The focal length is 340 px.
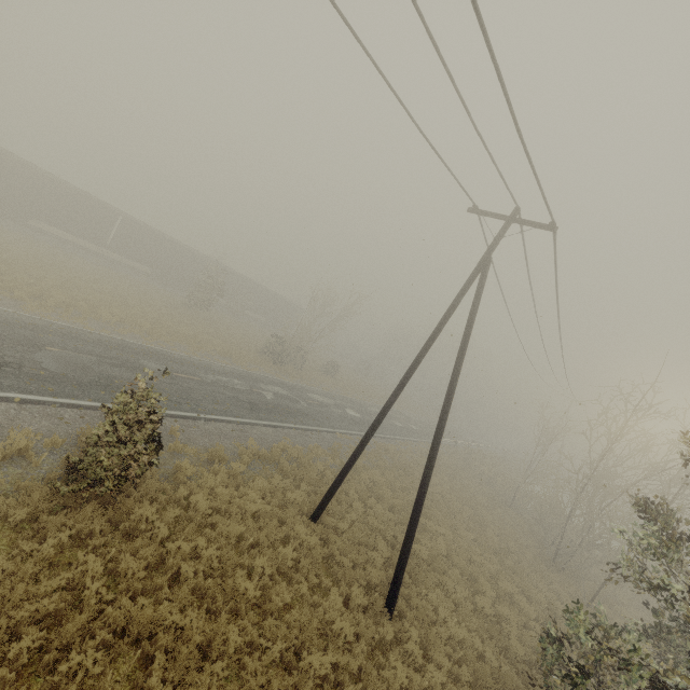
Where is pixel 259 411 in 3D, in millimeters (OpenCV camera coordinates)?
(-4604, 3561, 18531)

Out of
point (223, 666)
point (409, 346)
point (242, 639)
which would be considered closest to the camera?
point (223, 666)

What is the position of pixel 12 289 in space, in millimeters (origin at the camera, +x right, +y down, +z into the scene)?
(-16389, -2736, 17000)

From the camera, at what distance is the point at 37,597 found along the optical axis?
5504 mm

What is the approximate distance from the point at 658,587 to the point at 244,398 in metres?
17.0

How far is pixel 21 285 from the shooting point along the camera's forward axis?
17000 millimetres

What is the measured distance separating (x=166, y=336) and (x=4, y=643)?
18.9 m

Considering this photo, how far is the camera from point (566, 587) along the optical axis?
1772cm

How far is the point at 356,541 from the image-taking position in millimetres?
11984

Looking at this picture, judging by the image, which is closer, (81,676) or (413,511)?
(81,676)

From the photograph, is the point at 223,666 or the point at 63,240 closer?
the point at 223,666

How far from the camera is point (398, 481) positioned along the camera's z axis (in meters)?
19.9

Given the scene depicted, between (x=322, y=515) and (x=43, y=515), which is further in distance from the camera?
(x=322, y=515)

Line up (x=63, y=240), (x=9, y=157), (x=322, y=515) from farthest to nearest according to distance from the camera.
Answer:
(x=63, y=240), (x=9, y=157), (x=322, y=515)

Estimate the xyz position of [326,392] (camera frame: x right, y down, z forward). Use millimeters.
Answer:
(-1711, 4350, 31281)

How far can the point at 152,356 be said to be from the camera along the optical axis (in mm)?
17844

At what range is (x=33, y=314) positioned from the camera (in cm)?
1588

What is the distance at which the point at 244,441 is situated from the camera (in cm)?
1496

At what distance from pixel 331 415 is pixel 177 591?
1771cm

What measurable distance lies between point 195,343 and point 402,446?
58.9 feet
